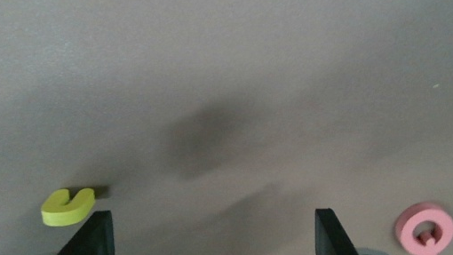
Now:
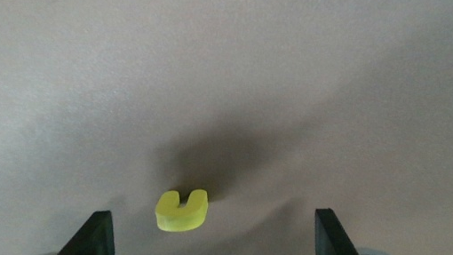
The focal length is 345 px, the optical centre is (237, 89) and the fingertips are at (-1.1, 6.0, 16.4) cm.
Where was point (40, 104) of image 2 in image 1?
out of view
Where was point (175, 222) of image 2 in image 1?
[58, 218]
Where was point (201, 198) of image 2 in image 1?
[86, 196]
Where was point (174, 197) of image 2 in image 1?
[61, 196]
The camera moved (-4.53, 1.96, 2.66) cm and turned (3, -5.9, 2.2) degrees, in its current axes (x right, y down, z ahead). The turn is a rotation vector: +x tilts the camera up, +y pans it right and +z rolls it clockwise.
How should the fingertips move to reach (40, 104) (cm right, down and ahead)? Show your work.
Same point in image 1: out of view, so can't triangulate
Depth ≈ 17.7 cm
Right of the camera = (x - centre x) × depth / focal length = (40 - 237) × 17.7 / 345 = -10.1 cm
Down from the camera = (y - centre y) × depth / focal length = (104 - 89) × 17.7 / 345 = 0.8 cm
From the fingertips = (right, down, depth) - fingertips = (-10.1, 0.8, 17.7) - (-1.1, 6.0, 16.4) = (-9.0, -5.2, 1.3) cm
If I closed now, would that point be between the fingertips? no
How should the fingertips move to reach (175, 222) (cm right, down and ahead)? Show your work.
Same point in image 1: (58, 218)
Lens distortion: small
With the camera's turn undone = (58, 218) rotated by (-3, 5.9, -2.2) degrees = (103, 239)
Parallax in x = 103 - 175 = -72 px
Pixels from centre = 103 - 237 = -134 px
Depth = (focal length × move right - pixels from centre × move ahead) / parallax = (345 × (-4.53) - (-134) × 2.66) / (-72) = (-1562.85 - (-356.44)) / (-72) = -1206.41 / (-72) = 16.8 cm
Right of the camera = (x - centre x) × depth / focal length = (175 - 237) × 16.8 / 345 = -3.0 cm
Down from the camera = (y - centre y) × depth / focal length = (222 - 89) × 16.8 / 345 = 6.5 cm
From the fingertips = (right, down, depth) - fingertips = (-3.0, 6.5, 16.8) - (-1.1, 6.0, 16.4) = (-1.9, 0.5, 0.4) cm
If I closed now, would that point be between the fingertips? yes
